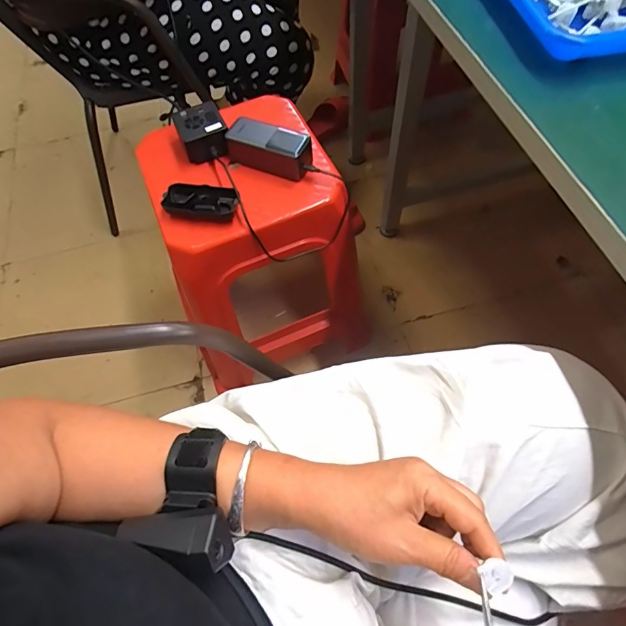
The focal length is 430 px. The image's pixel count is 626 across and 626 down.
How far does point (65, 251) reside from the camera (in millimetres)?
1276

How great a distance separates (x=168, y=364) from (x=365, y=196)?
73.7 centimetres

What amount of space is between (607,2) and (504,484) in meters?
0.40

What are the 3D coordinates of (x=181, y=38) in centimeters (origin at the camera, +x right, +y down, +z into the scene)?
(-26.6, -55.6, 86.5)

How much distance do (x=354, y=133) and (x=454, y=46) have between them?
1035 mm

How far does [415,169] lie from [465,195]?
16.5cm

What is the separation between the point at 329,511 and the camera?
0.869ft

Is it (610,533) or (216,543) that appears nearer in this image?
(216,543)

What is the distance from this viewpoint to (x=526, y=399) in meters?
0.32

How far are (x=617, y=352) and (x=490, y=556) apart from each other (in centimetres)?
102.7

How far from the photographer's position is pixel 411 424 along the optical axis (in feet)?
1.14

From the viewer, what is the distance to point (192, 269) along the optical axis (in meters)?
0.64

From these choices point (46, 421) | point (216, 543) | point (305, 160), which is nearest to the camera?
point (216, 543)

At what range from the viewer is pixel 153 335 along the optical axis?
1.318 ft

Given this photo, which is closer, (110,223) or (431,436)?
(431,436)

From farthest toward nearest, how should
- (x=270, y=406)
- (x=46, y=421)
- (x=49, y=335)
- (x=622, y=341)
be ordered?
1. (x=622, y=341)
2. (x=270, y=406)
3. (x=49, y=335)
4. (x=46, y=421)

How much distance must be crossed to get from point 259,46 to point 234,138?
36.2 cm

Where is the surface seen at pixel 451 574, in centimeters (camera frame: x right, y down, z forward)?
(8.5, 16.0, 26.0)

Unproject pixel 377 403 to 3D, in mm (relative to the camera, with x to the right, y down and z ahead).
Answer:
(56, 79, 371)

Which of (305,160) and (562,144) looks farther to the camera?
(305,160)

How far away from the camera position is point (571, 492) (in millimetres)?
323

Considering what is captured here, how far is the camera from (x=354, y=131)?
135.1 cm

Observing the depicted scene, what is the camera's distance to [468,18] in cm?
40.6
